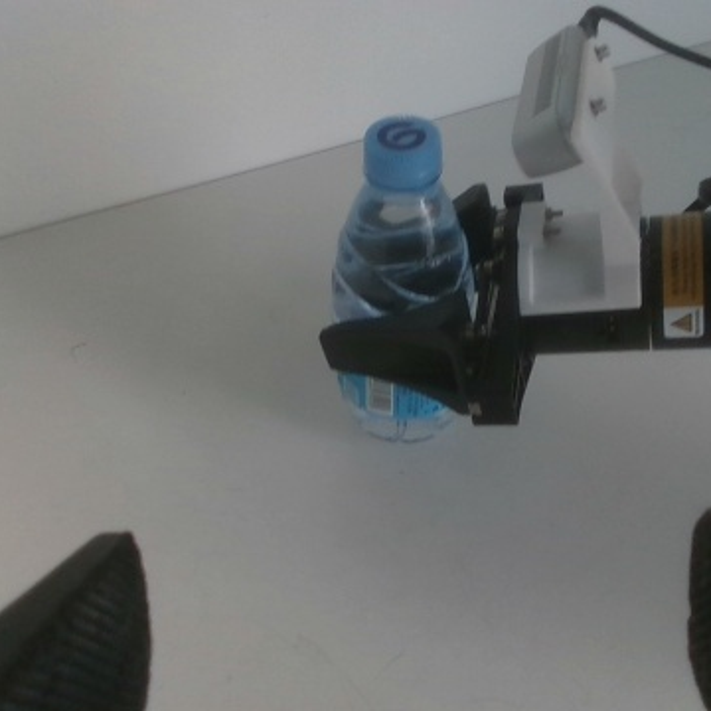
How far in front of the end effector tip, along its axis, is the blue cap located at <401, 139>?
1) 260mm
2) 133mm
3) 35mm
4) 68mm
1
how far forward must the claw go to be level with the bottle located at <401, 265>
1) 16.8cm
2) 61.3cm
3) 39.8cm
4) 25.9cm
4
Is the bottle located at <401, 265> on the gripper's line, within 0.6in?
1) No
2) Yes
1
